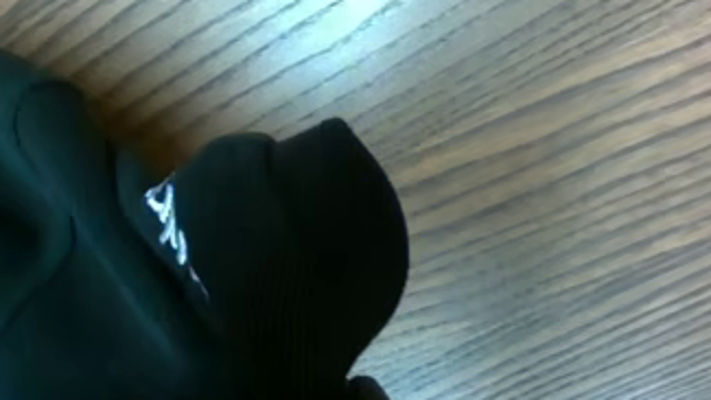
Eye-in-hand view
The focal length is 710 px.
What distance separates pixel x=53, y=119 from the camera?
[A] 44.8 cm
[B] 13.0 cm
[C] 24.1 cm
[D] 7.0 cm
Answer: [C] 24.1 cm
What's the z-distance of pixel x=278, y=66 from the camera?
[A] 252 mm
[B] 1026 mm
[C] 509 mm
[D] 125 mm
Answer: [A] 252 mm
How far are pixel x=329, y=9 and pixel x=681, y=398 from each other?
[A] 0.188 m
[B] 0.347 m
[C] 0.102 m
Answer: [A] 0.188 m
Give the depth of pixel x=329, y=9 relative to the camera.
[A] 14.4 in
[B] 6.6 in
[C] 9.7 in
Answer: [C] 9.7 in
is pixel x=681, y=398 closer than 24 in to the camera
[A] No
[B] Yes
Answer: [B] Yes
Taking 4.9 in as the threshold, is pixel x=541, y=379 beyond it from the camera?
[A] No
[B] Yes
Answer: [B] Yes
